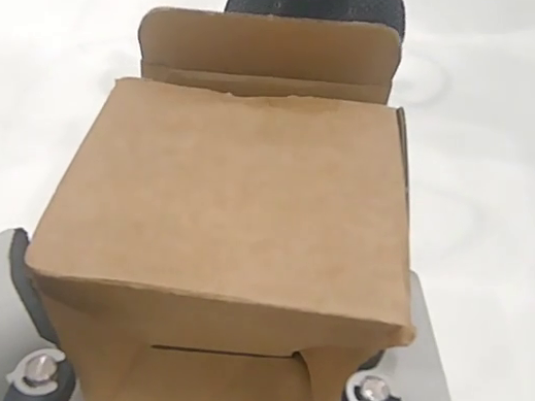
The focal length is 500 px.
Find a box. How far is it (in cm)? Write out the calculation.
Pixel: (216, 257)
Edges: (37, 225), (408, 254)
Size in pixels = sqrt((408 - 37)^2 + (254 - 225)^2) = 372 px
Physical size: about 8.2 cm
Distance from the camera = focal length * physical size / size in pixels = 500 * 8.2 / 372 = 11.0 cm
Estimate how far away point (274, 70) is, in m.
0.13
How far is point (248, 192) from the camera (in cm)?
11.8
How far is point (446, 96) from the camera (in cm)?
30.2
